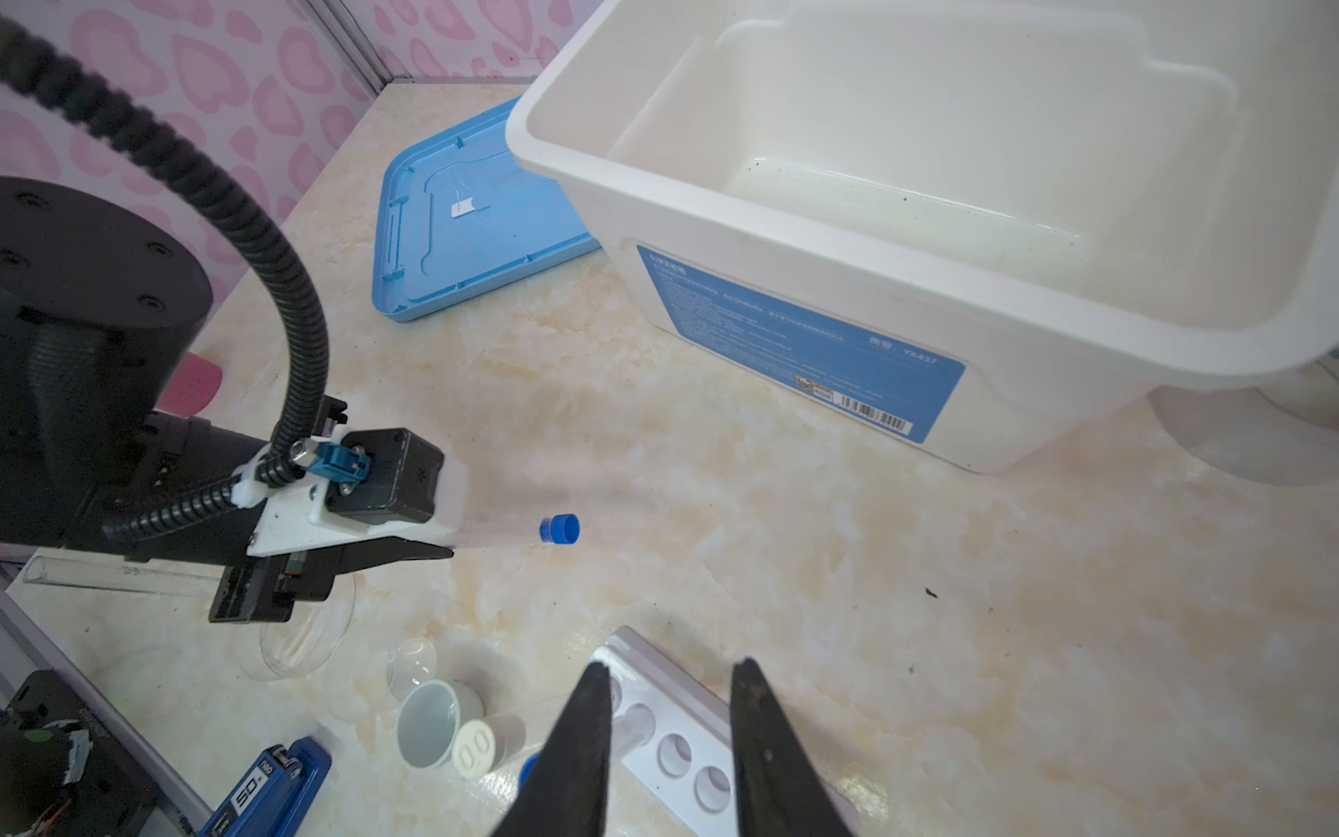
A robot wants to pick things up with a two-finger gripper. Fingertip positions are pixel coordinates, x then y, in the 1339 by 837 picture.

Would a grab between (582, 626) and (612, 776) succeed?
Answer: No

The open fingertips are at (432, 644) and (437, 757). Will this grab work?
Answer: No

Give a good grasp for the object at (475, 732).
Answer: [[520, 673], [531, 799]]

